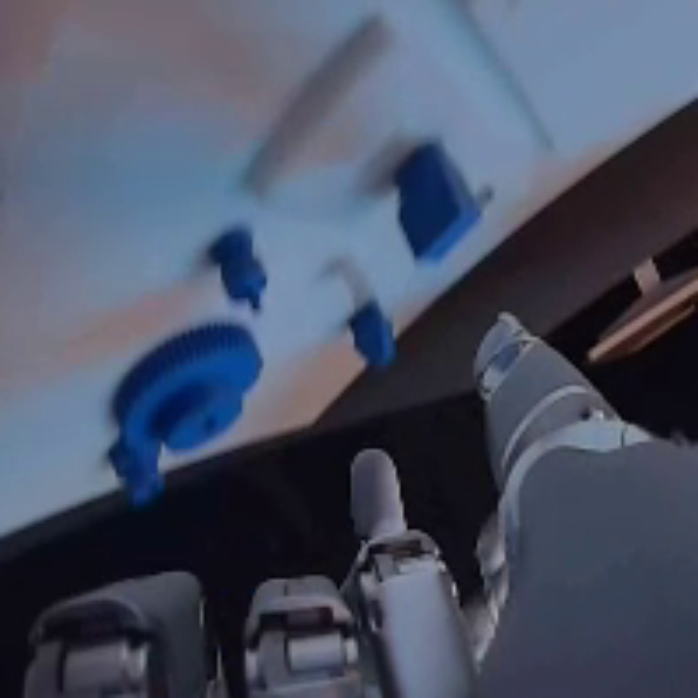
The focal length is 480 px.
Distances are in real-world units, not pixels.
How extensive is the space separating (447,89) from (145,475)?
17.5 centimetres

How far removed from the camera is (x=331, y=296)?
227 mm

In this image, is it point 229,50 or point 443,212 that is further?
point 443,212

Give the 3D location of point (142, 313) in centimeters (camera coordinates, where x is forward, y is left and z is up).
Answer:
(15.8, 6.8, 1.2)

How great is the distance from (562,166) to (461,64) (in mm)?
107

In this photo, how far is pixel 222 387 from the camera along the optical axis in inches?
7.71

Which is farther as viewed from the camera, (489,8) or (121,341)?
(121,341)

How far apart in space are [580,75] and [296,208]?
101 millimetres

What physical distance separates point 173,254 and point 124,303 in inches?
0.79

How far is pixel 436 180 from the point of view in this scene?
0.482 ft

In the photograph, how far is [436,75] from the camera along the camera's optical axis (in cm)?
13.0

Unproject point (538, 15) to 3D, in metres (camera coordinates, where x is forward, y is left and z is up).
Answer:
(0.118, -0.044, 0.076)

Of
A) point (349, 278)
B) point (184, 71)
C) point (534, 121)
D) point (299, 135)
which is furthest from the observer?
point (349, 278)

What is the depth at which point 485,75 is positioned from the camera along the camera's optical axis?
0.140 metres

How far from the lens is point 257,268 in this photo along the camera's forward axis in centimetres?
15.4

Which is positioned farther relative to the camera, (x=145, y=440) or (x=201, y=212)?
(x=145, y=440)

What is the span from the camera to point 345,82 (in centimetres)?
11.9

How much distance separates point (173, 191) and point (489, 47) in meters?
0.087

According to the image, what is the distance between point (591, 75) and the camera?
151 mm

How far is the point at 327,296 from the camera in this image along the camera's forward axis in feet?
0.741

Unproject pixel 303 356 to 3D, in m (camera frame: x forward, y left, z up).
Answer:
(0.267, 0.025, -0.003)

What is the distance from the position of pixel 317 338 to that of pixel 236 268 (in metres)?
0.107

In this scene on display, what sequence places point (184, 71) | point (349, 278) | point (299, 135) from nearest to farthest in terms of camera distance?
point (184, 71) < point (299, 135) < point (349, 278)
